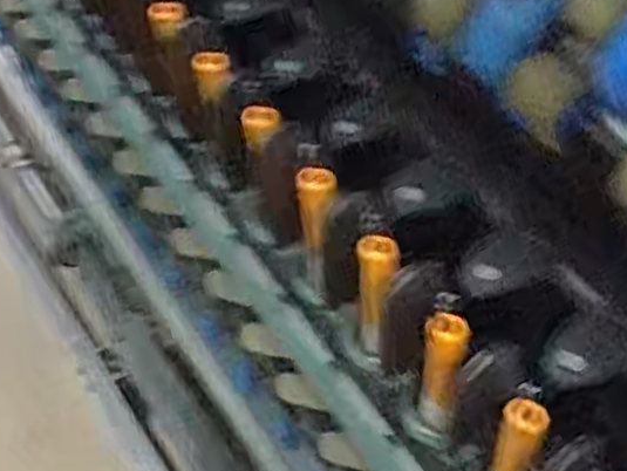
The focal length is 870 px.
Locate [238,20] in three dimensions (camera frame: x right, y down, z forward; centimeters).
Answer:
(-5.2, -14.9, 62.3)

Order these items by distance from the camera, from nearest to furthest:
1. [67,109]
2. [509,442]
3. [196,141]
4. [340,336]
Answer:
[509,442] → [340,336] → [196,141] → [67,109]

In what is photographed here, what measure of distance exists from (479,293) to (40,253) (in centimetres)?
118.0

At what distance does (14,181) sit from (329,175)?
4.256 feet

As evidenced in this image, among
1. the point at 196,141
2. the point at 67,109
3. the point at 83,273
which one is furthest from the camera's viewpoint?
the point at 83,273

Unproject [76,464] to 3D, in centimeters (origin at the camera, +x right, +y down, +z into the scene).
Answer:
(-40.0, 38.8, 148.1)

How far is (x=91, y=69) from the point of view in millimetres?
921

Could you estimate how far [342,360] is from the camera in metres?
0.613

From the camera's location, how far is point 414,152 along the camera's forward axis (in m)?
0.522

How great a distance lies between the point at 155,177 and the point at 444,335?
1.700 ft

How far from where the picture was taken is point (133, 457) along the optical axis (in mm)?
1433

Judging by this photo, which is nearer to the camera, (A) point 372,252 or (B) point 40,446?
(A) point 372,252

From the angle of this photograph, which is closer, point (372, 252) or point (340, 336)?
point (372, 252)

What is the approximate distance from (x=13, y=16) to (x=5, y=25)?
0.054 m

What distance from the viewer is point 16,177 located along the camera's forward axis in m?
1.708

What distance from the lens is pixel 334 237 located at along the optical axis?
1.874ft

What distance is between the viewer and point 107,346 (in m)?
1.439

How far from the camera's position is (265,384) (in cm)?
83.5

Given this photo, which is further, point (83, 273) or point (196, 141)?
point (83, 273)

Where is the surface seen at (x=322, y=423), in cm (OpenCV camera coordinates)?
(0.8, 16.9, 77.1)

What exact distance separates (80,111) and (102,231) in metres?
0.200

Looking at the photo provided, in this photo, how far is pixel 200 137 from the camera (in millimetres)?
727

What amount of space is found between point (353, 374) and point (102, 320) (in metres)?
0.910
